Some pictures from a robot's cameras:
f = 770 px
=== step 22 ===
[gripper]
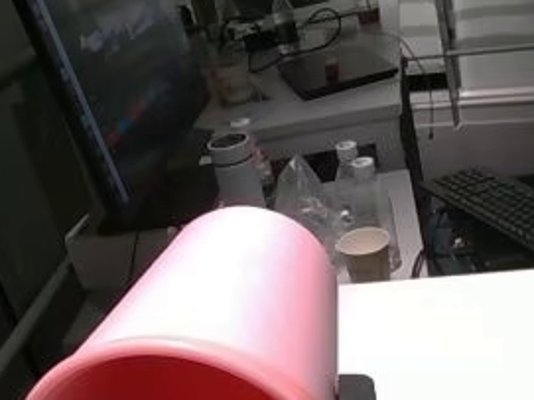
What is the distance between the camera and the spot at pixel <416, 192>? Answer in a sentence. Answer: The range from the camera to the spot at pixel <416, 192> is 159 centimetres.
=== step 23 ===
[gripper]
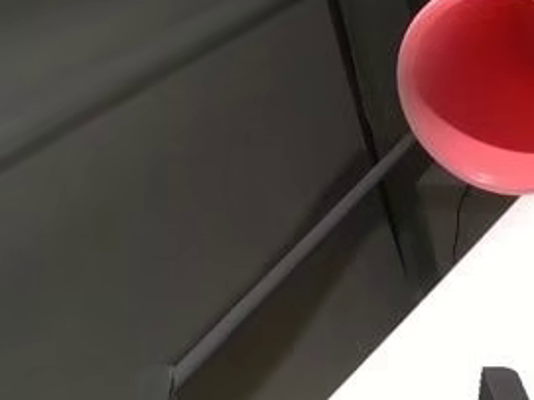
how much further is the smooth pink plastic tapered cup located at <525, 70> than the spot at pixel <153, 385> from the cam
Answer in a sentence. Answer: Seen from the camera, the smooth pink plastic tapered cup located at <525, 70> lies further off than the spot at pixel <153, 385> by about 10 centimetres.
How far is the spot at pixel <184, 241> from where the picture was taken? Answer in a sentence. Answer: The picture puts the spot at pixel <184, 241> at a depth of 118 centimetres.
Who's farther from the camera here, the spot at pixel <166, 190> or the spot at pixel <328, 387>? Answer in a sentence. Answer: Between the spot at pixel <328, 387> and the spot at pixel <166, 190>, the one that lies farther from the camera is the spot at pixel <328, 387>.
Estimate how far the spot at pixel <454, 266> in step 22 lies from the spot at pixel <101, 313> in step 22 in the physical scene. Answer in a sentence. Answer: The real-world distance between the spot at pixel <101, 313> in step 22 and the spot at pixel <454, 266> in step 22 is approximately 61 centimetres.
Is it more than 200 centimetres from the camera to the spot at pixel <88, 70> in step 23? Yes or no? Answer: no
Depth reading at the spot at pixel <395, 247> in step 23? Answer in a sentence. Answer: The distance from the camera to the spot at pixel <395, 247> in step 23 is 174 centimetres.
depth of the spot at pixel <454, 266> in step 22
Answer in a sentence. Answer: The range from the camera to the spot at pixel <454, 266> in step 22 is 136 centimetres.
